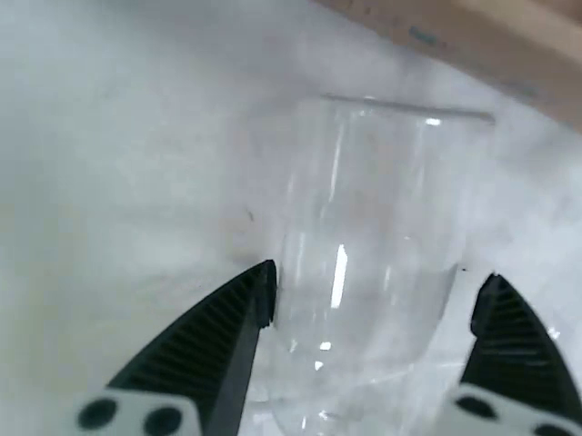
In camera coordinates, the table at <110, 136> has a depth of 4.9 in.
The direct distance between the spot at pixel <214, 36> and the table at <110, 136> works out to 1.7 in.
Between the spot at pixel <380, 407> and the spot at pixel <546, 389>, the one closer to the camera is the spot at pixel <546, 389>.
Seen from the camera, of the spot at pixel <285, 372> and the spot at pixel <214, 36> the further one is the spot at pixel <285, 372>.
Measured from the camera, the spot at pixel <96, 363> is 5.9 in away.
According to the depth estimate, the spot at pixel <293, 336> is 5.9 in from the camera.
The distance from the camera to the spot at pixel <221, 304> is 4.4 in.
